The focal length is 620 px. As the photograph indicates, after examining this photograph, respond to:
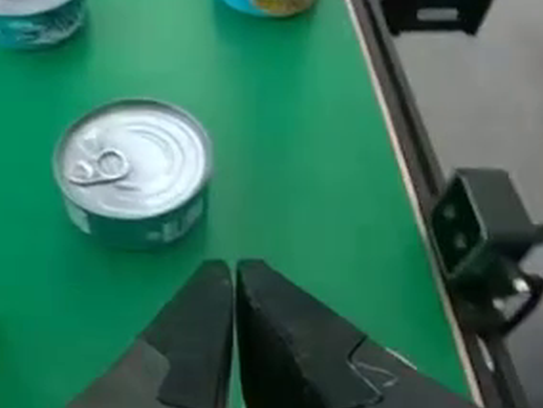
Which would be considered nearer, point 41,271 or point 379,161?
point 41,271

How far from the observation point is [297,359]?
71mm

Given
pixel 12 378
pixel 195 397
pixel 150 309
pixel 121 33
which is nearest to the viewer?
pixel 195 397

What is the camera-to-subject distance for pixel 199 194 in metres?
0.330

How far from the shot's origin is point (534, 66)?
170.1 centimetres

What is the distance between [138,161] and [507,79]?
4.967 feet

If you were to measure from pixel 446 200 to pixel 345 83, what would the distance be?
0.127 metres

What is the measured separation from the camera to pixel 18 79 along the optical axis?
397 mm

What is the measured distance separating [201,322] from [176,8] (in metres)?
0.417

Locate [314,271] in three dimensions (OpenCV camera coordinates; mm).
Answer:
(21, 35, 340)

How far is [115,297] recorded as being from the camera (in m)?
0.315

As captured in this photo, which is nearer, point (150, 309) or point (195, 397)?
point (195, 397)

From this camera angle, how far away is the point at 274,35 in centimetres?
45.1

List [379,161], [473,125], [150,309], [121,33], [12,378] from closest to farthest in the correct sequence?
[12,378], [150,309], [379,161], [121,33], [473,125]

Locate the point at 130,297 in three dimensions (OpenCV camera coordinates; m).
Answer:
(-0.073, 0.048, 0.316)

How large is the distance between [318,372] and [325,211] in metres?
0.298

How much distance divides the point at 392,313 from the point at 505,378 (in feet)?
0.192

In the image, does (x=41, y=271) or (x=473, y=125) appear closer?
(x=41, y=271)

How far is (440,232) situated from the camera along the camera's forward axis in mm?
344

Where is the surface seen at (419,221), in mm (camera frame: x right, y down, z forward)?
(82, 9, 369)

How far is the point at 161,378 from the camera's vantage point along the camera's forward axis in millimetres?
64

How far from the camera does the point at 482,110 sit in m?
1.582

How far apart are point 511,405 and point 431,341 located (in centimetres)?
4.3
